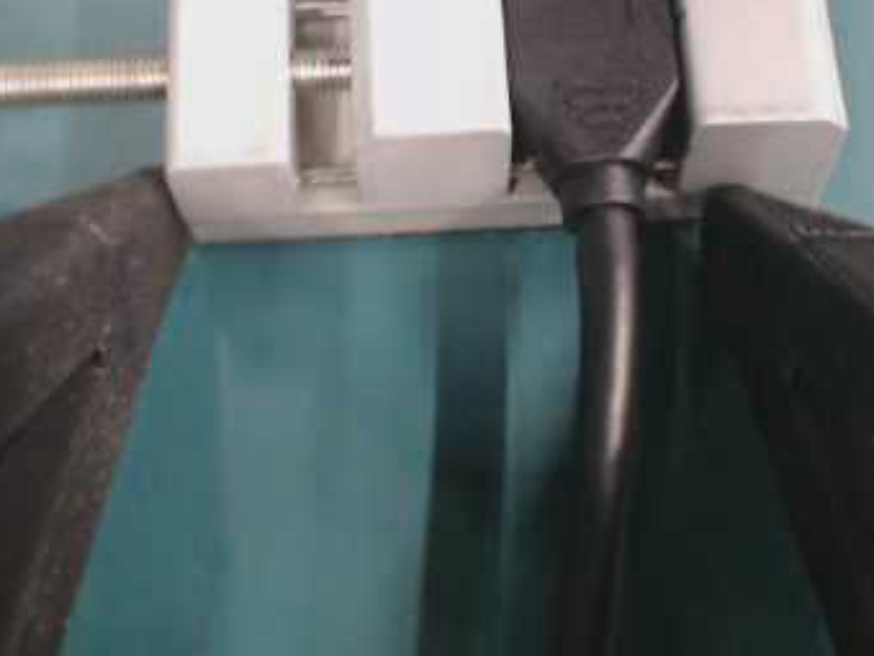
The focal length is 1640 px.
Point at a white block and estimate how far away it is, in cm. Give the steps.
Pixel: (757, 42)
Opposite edges: (684, 59), (833, 53)
Size in the image = sqrt((833 - 684)^2 + (59 - 53)^2) = 149 px
Actual size ≈ 1.5 cm
Depth = focal length * actual size / size in the image = 1640 * 1.5 / 149 = 16.5 cm
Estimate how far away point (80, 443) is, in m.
0.137
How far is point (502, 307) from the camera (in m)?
0.174
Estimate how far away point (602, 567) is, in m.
0.142
